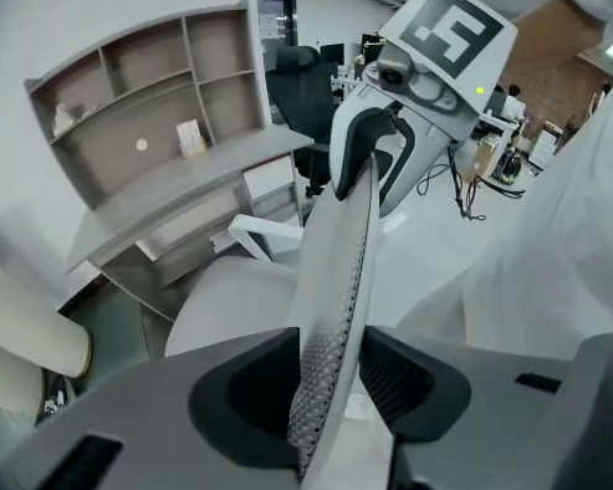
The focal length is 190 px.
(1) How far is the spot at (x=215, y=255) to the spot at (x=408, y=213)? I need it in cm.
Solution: About 140.5 cm, straight-line.
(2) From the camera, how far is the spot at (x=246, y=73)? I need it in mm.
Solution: Maybe 680 mm.
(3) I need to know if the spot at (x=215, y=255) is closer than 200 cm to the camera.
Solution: yes
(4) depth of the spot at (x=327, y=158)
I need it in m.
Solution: Its depth is about 0.850 m.
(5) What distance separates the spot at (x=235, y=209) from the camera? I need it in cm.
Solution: Depth: 115.0 cm.
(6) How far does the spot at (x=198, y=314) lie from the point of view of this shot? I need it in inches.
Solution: It's 22.9 in away.
